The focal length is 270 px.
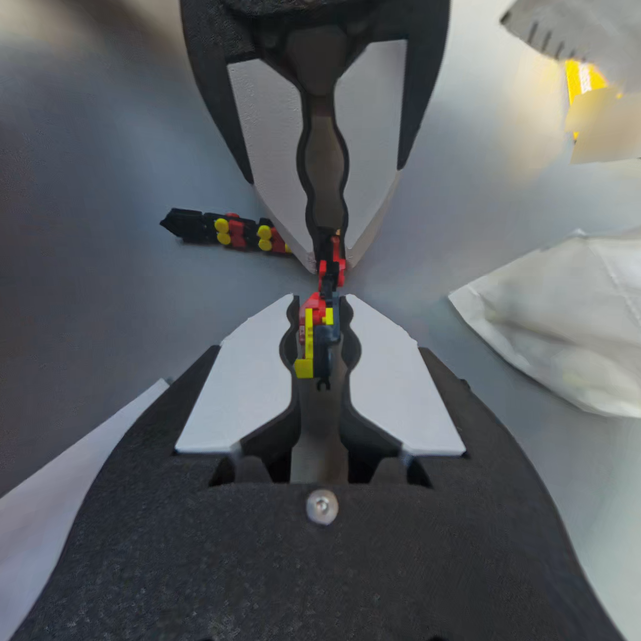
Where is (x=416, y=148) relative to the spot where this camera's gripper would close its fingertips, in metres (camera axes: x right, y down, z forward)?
(0.070, -0.114, 0.051)

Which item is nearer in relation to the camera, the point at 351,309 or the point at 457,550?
the point at 457,550

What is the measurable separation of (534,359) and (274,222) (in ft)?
0.518

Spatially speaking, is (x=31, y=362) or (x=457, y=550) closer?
(x=457, y=550)

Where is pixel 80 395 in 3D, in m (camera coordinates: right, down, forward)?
(-0.125, 0.039, 0.140)

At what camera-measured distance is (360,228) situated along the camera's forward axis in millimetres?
132

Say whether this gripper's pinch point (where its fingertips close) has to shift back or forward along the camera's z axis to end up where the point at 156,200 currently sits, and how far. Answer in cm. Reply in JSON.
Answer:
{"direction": "forward", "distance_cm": 2.4}

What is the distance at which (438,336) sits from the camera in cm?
16.7

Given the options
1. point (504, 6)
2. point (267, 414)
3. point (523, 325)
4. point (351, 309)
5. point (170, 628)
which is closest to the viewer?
point (170, 628)

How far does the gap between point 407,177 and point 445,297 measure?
89mm

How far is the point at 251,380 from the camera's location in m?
0.080

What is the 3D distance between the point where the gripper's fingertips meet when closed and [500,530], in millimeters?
111

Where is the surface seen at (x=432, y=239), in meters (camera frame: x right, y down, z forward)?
(0.075, -0.054, 0.180)

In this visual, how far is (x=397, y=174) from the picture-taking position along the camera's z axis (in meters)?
0.118

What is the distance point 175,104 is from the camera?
7.19 inches

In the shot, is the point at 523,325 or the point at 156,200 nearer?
the point at 523,325

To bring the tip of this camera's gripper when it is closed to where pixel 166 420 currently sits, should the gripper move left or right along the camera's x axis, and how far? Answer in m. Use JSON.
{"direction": "left", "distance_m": 0.038}

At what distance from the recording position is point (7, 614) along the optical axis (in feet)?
0.369

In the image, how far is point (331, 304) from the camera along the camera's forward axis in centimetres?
13.4

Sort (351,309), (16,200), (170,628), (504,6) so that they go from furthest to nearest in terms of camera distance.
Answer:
(504,6), (16,200), (351,309), (170,628)

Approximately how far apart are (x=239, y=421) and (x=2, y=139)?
0.796 feet

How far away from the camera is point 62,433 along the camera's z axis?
0.445 ft

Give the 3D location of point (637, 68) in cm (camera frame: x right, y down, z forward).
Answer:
(9.6, -7.6, 8.1)

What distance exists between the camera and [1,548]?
11.7 cm

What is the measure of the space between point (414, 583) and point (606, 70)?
5.77 inches

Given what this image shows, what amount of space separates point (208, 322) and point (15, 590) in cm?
13.7

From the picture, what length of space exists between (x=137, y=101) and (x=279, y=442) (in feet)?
0.780
